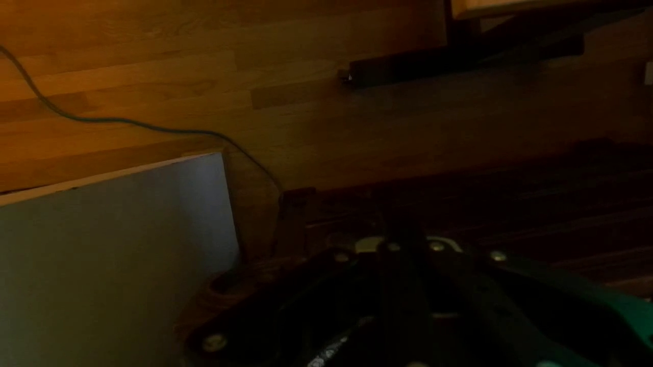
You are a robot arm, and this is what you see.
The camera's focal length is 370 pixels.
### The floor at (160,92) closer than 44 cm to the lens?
No

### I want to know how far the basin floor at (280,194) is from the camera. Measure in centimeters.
I can't find the basin floor in this picture.

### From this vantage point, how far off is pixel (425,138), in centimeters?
111.7 cm

